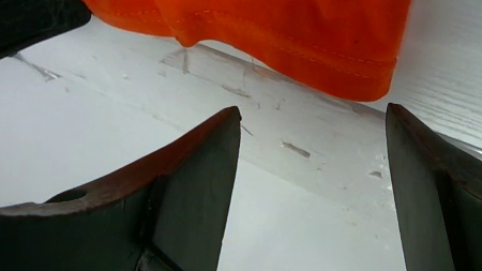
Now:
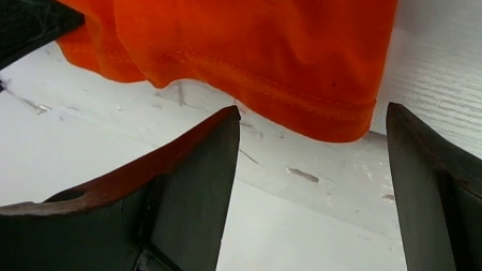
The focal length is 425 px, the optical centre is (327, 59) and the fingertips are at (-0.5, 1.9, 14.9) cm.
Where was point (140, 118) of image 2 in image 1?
[145, 86]
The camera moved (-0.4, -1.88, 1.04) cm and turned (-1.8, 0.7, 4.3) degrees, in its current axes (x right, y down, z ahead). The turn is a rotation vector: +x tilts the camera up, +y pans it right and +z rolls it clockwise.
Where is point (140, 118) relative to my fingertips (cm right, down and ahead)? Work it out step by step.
Same point in image 1: (145, 86)
Lens distortion: small
Corrected for the turn = (145, 86) rotated by (1.8, -0.7, -4.3) degrees = (141, 87)
Parallax in y = 87 - 118 = -31 px
Pixels from centre = 87 - 59 = 28 px
Depth = (focal length * move down - pixels from centre * move ahead) / parallax = (425 * (-1.88) - 28 * 1.04) / (-31) = (-799 - 29.12) / (-31) = -828.12 / (-31) = 26.7 cm
Right of the camera = (x - centre x) * depth / focal length = (140 - 327) * 26.7 / 425 = -11.7 cm
Down from the camera = (y - centre y) * depth / focal length = (118 - 59) * 26.7 / 425 = 3.7 cm
From the fingertips = (right, down, depth) - fingertips = (-11.7, 3.7, 26.7) - (-0.5, 1.9, 14.9) = (-11.2, 1.8, 11.8) cm
Between the fingers? no
